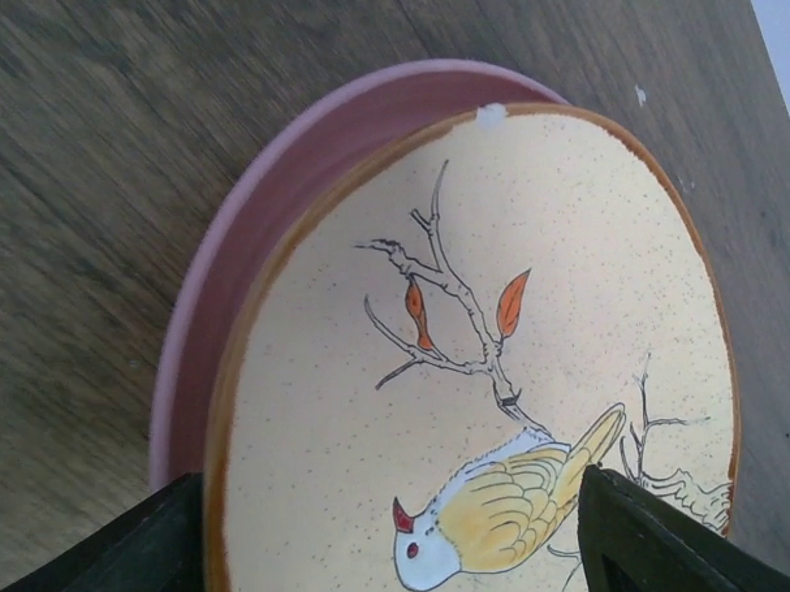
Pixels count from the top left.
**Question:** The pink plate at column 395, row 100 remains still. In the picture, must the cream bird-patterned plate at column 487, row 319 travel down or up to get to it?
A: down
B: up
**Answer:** B

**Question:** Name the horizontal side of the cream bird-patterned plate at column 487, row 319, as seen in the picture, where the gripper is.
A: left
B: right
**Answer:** A

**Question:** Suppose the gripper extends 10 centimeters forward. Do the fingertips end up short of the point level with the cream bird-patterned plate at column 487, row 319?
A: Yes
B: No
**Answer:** B

